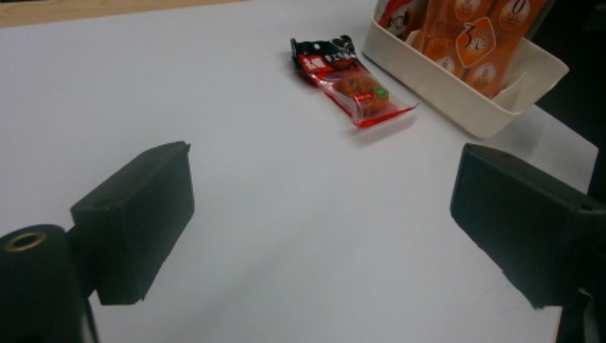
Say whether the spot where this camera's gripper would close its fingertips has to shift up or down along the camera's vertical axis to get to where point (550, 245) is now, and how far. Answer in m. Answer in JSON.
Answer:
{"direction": "down", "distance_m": 0.021}

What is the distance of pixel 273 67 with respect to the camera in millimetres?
362

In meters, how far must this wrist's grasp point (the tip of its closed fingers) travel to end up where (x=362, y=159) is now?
0.21

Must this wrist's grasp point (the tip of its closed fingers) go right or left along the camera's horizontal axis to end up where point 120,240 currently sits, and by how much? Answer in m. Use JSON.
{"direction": "left", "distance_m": 0.041}

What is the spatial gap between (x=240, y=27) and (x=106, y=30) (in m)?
0.15

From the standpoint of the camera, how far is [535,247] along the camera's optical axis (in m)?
0.07

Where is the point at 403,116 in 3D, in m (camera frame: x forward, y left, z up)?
(0.382, -0.124, 0.068)

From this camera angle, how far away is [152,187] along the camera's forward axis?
0.228 ft

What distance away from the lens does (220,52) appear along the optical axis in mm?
351

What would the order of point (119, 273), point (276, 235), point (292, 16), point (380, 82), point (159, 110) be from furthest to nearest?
1. point (292, 16)
2. point (380, 82)
3. point (159, 110)
4. point (276, 235)
5. point (119, 273)

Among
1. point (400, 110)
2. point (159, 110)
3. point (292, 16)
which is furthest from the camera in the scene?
point (292, 16)

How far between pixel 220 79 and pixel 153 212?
276mm

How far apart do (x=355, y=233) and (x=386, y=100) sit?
0.18m

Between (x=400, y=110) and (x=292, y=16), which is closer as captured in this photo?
(x=400, y=110)

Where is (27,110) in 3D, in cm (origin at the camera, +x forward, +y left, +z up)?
(23.0, 20.5, 4.6)

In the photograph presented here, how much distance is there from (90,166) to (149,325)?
120 millimetres

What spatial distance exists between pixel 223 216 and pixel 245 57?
212mm

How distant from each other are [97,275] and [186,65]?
0.980ft

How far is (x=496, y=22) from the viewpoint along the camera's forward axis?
0.38 meters

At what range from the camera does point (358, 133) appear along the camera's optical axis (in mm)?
333

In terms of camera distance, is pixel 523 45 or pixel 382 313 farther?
pixel 523 45

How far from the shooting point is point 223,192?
23.8cm

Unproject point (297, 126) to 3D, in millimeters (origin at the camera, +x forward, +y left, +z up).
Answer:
(311, 5, 45)

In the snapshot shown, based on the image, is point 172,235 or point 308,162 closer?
point 172,235

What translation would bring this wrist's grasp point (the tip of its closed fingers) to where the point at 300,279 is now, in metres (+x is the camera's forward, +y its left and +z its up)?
(0.105, 0.006, -0.078)

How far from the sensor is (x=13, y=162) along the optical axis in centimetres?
20.3

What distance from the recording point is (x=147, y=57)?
1.010 ft
